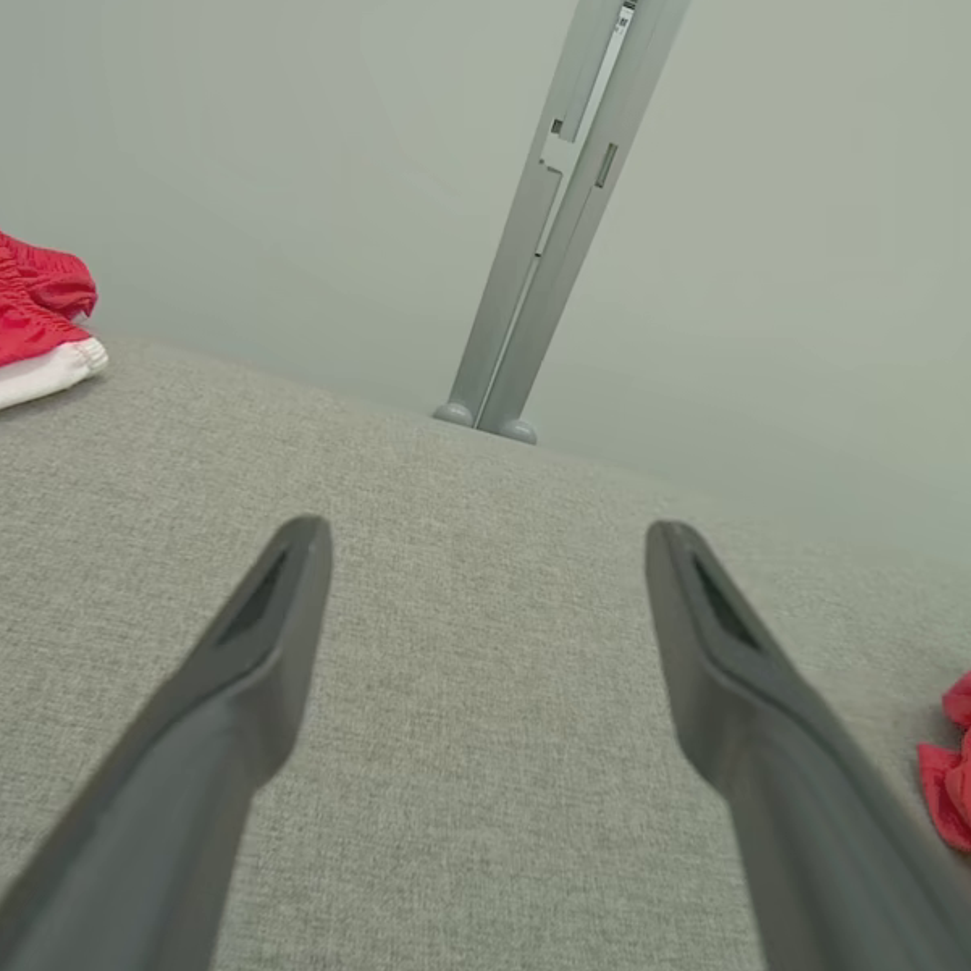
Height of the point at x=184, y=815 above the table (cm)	12.6
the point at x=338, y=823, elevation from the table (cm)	0.0
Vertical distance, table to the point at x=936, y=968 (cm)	14.3
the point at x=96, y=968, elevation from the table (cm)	12.7
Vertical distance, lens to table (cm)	18.8
